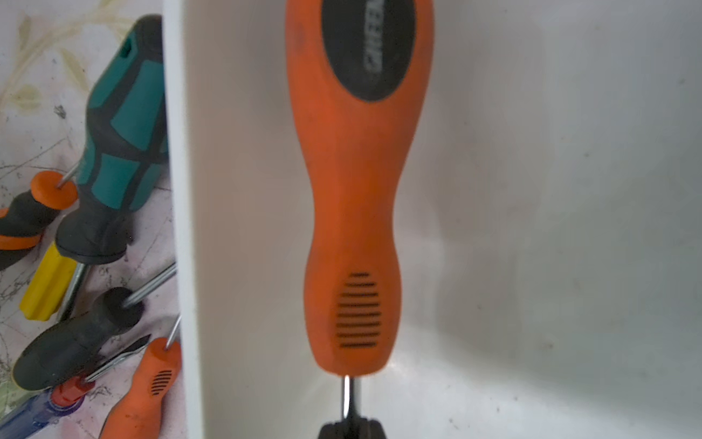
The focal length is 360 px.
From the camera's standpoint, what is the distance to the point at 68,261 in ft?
0.593

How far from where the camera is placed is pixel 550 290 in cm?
11.1

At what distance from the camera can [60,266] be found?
182 mm

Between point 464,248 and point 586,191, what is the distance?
0.037 meters

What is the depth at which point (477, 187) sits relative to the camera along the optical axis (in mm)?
115

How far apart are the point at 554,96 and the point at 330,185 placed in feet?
0.239

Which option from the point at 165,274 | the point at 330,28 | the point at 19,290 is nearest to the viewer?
the point at 330,28

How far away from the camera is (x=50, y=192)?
180 millimetres

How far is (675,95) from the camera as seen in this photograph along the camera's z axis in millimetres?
96

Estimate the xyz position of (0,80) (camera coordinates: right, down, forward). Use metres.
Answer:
(-0.200, -0.074, 0.207)

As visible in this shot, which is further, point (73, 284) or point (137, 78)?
point (73, 284)

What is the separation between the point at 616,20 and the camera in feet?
0.324

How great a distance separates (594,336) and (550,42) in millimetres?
80

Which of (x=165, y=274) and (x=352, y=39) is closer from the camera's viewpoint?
(x=352, y=39)

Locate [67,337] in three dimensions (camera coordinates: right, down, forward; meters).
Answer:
(-0.140, 0.055, 0.174)

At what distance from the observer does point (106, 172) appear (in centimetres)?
13.7

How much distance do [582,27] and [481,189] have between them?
0.155ft

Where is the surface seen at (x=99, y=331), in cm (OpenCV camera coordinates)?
(-12.0, 5.0, 17.0)

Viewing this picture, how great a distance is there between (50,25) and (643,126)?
25.7 cm

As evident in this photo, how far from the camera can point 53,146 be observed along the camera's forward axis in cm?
19.6

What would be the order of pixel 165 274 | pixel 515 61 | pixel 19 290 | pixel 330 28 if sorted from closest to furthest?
1. pixel 330 28
2. pixel 515 61
3. pixel 165 274
4. pixel 19 290

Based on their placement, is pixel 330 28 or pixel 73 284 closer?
pixel 330 28

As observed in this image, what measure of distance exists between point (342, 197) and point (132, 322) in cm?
15.1
